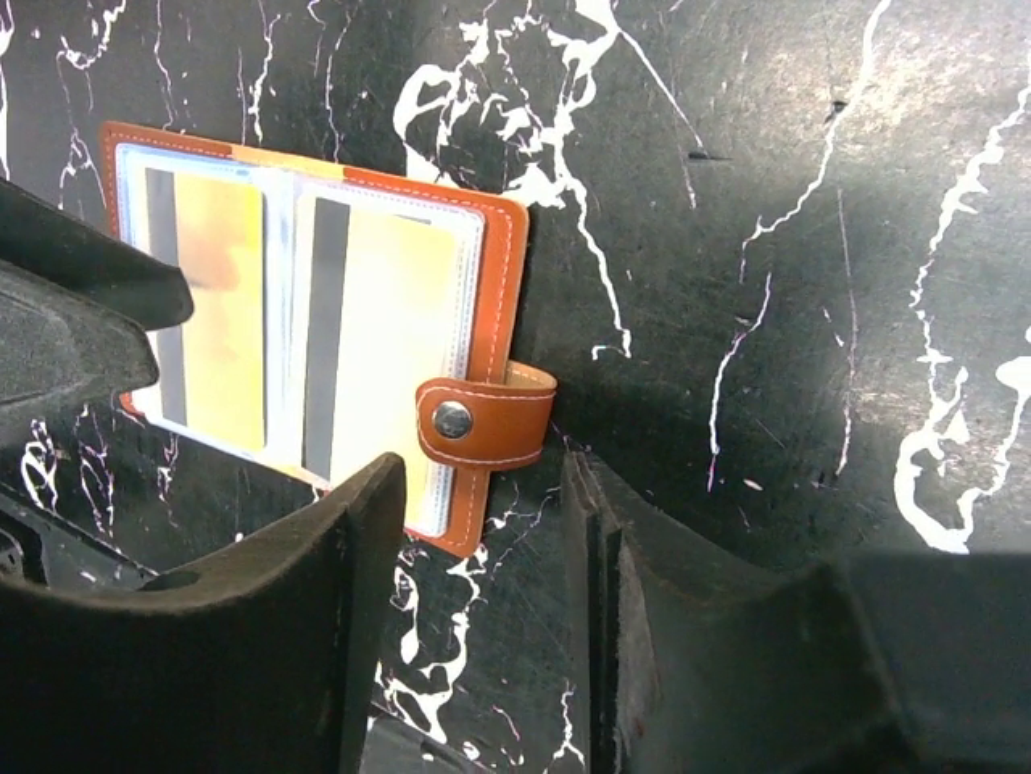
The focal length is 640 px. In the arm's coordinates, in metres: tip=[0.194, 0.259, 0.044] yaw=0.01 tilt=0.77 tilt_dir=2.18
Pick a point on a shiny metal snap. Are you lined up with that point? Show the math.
Shiny metal snap: at (453, 420)
Where the gripper would land if lowered straight down: (511, 445)
Gap right in the picture ≈ -0.012 m
Gap up in the picture ≈ 0.007 m
Picture right, in the arm's axes = (cos(yaw), sin(yaw)) = (cos(0.01), sin(0.01)) = (1.000, 0.010)
Picture up, in the arm's axes = (-sin(yaw), cos(yaw)) = (-0.010, 1.000)
Move = gap right * picture right + gap up * picture up = -0.012 * (1.000, 0.010) + 0.007 * (-0.010, 1.000) = (-0.012, 0.007) m
Goal = tip + move = (0.194, 0.259) + (-0.012, 0.007) = (0.182, 0.266) m
Distance to move = sqrt((-0.012)^2 + 0.007^2) = 0.014 m
Lined up (within 0.02 m)? 0.014 < 0.02, so yes
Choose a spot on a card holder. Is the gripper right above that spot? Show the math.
Card holder: at (345, 337)
Where the gripper would land if lowered straight down: (511, 445)
Gap right in the picture ≈ -0.055 m
Gap up in the picture ≈ 0.023 m
Picture right, in the arm's axes = (cos(yaw), sin(yaw)) = (cos(0.01), sin(0.01)) = (1.000, 0.010)
Picture up, in the arm's axes = (-sin(yaw), cos(yaw)) = (-0.010, 1.000)
Move = gap right * picture right + gap up * picture up = -0.055 * (1.000, 0.010) + 0.023 * (-0.010, 1.000) = (-0.055, 0.022) m
Goal = tip + move = (0.194, 0.259) + (-0.055, 0.022) = (0.139, 0.281) m
Distance to move = sqrt((-0.055)^2 + 0.022^2) = 0.059 m
Lined up (within 0.02 m)? 0.059 >= 0.02, so no
